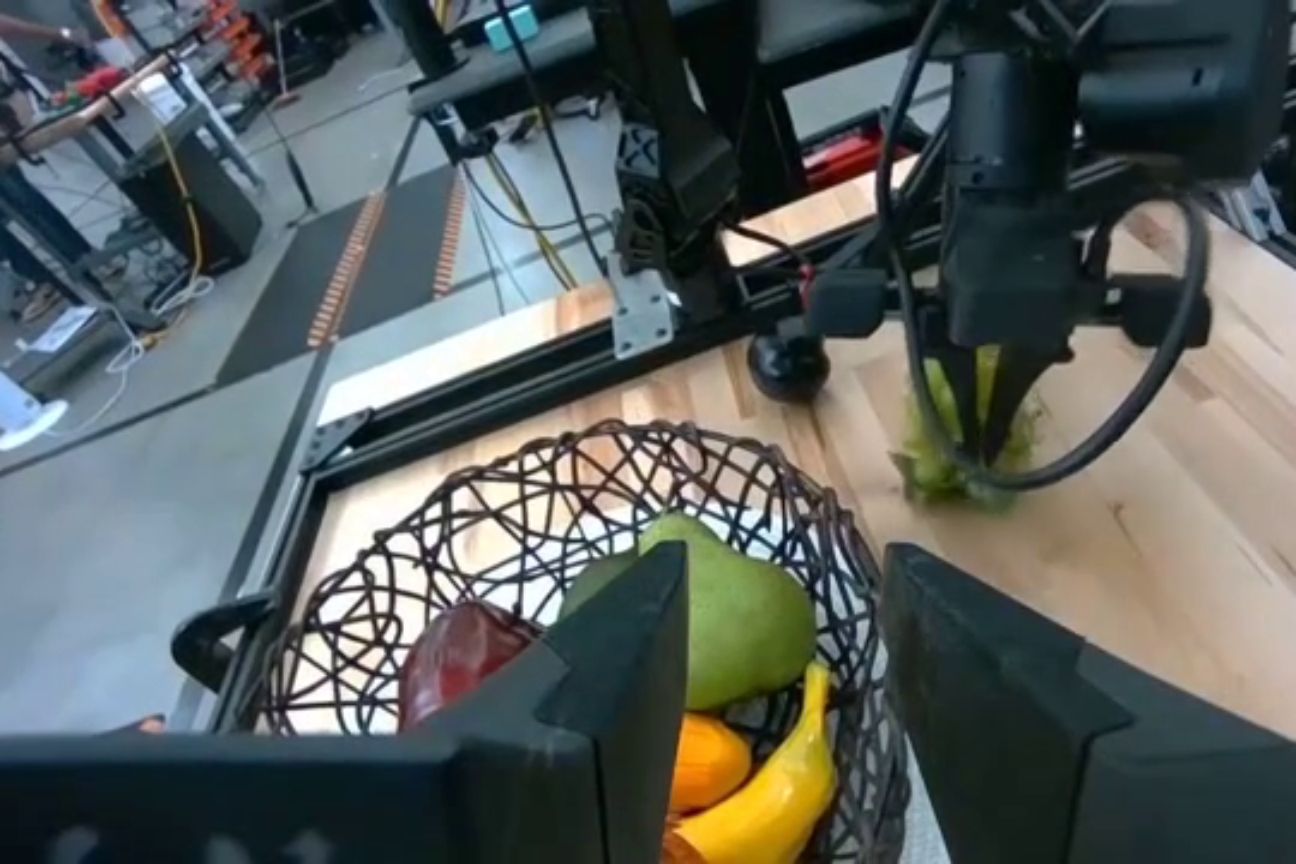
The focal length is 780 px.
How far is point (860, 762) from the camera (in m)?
0.322
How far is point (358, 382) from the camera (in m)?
0.761
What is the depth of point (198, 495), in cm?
240.7
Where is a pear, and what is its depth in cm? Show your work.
Pixel: (716, 603)
Edges: (687, 517), (767, 691)
Size in pixels = √((767 - 687)² + (691 - 517)²) = 192 px
Physical size ≈ 8.7 cm
Distance = focal length · physical size / size in pixels = 780 · 8.7 / 192 = 35.3 cm
